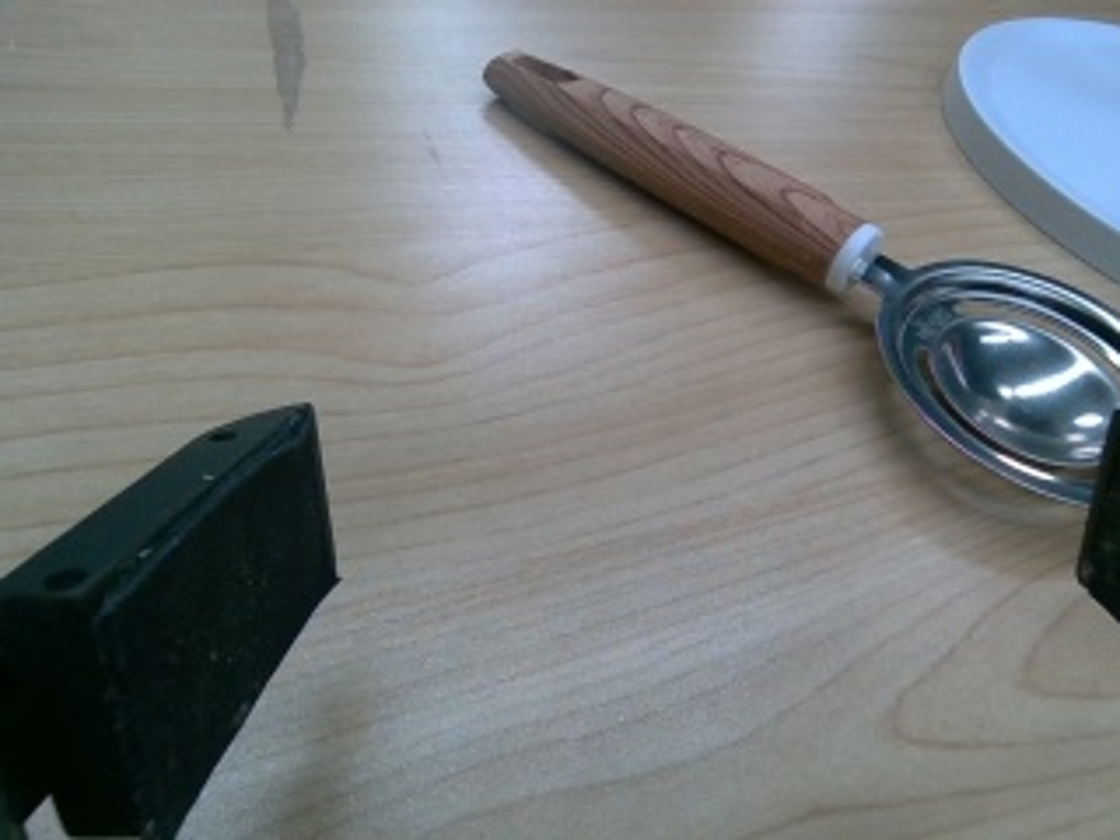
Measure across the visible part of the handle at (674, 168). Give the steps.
True span ≈ 1.9 cm
Edges: (659, 197), (695, 129)
Span in the image = √((695 - 659)² + (197 - 129)²) = 77 px
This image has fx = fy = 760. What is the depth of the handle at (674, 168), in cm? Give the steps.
Distance from the camera = focal length × true span / span in the image = 760 × 1.9 / 77 = 18.8 cm
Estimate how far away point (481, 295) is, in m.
0.17
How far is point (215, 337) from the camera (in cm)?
14.7
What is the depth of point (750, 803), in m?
0.11
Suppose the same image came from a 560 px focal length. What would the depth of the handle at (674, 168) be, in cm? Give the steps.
Distance from the camera = focal length × true span / span in the image = 560 × 1.9 / 77 = 13.8 cm
